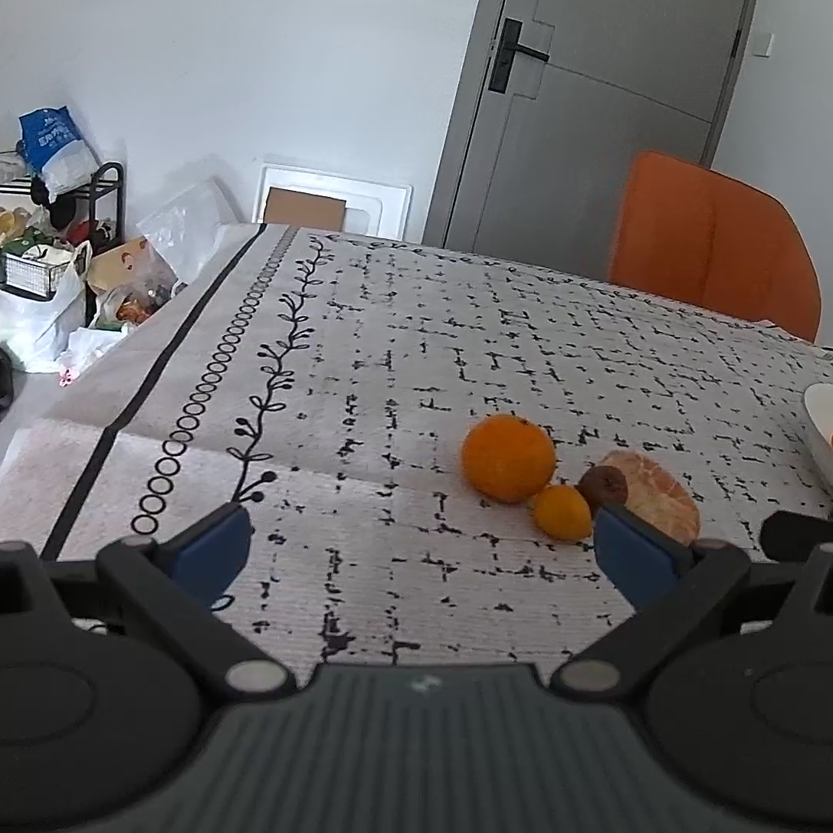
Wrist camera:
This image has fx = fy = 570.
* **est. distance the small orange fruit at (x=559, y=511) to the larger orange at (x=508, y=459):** 0.03 m.
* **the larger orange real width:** 0.04 m.
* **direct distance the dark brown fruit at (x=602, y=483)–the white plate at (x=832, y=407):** 0.29 m.
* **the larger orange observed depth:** 0.25 m.
